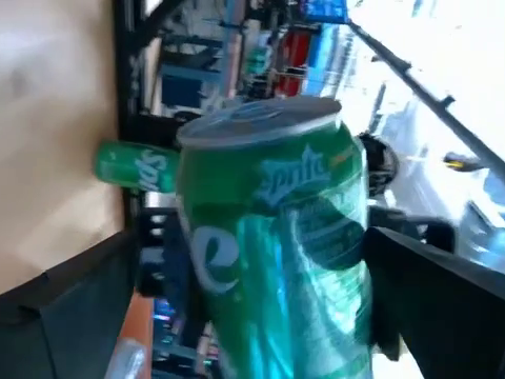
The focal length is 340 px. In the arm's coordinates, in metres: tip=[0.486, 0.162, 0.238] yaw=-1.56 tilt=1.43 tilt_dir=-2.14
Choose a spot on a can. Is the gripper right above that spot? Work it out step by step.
Can: at (273, 244)
Spot straight below the gripper: left of the image
Offset right in the image ≈ -0.008 m (as if seen from straight overhead; perspective puts the point's pixel right of the landing spot)
Offset up in the image ≈ 0.017 m
Image right, in the arm's axes = (cos(yaw), sin(yaw)) = (cos(-1.56), sin(-1.56)) = (0.011, -1.000)
Image up, in the arm's axes = (-sin(yaw), cos(yaw)) = (1.000, 0.011)
Move = offset right · image right + offset up · image up = -0.008 · (0.011, -1.000) + 0.017 · (1.000, 0.011) = (0.017, 0.008) m
Goal = tip + move = (0.486, 0.162) + (0.017, 0.008) = (0.503, 0.170) m
Distance to move = √(0.017² + 0.008²) = 0.019 m
Lined up (within 0.02 m)? 0.019 < 0.02, so yes
